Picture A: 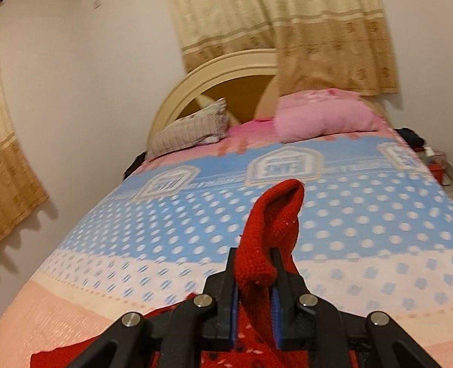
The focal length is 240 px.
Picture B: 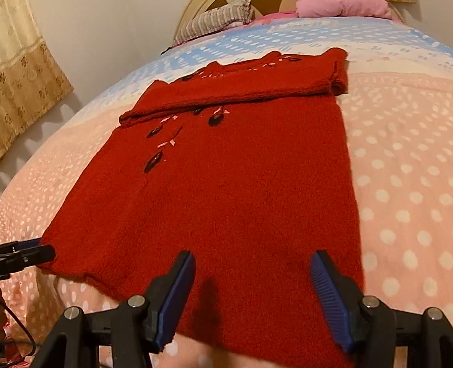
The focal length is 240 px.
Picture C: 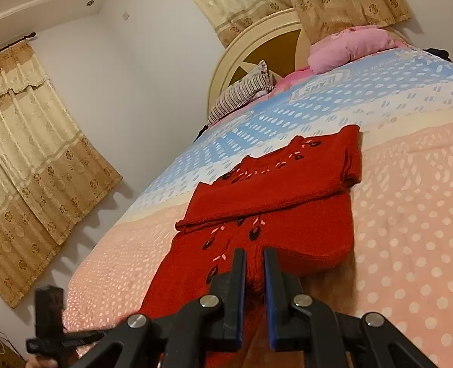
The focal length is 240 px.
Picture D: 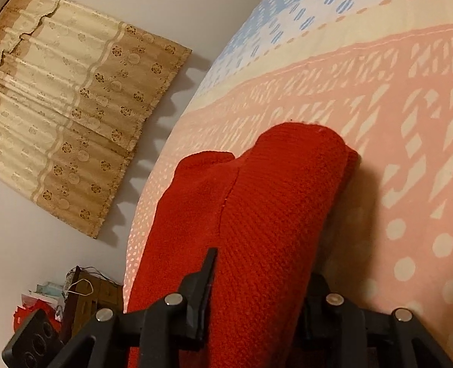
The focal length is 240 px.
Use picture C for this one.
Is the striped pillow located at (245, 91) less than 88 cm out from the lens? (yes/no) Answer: no
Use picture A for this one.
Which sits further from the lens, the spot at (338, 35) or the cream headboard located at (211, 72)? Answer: cream headboard located at (211, 72)
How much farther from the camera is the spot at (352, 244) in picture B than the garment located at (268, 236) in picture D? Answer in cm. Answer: 2.8
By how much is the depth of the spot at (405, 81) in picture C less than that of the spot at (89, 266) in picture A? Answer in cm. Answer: 24.0
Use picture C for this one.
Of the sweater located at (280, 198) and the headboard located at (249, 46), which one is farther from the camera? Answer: headboard
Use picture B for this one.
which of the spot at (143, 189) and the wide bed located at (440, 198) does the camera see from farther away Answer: spot at (143, 189)
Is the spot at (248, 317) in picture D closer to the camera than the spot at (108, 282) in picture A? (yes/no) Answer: yes
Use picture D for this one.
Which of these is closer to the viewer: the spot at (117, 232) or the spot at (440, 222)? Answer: spot at (440, 222)
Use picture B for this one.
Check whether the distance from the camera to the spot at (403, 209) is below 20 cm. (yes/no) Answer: yes
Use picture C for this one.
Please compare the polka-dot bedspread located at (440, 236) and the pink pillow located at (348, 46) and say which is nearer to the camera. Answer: polka-dot bedspread
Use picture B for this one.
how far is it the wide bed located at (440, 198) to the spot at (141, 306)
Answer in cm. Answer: 17.6
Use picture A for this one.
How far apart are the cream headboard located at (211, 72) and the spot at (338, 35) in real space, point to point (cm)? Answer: 93.4
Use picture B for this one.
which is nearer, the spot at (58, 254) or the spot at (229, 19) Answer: spot at (58, 254)
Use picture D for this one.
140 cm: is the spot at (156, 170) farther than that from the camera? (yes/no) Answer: no
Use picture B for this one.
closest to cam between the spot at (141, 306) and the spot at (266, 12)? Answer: spot at (141, 306)
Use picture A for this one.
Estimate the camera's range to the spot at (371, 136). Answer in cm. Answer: 96.1
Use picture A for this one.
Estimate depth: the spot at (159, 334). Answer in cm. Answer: 6.5
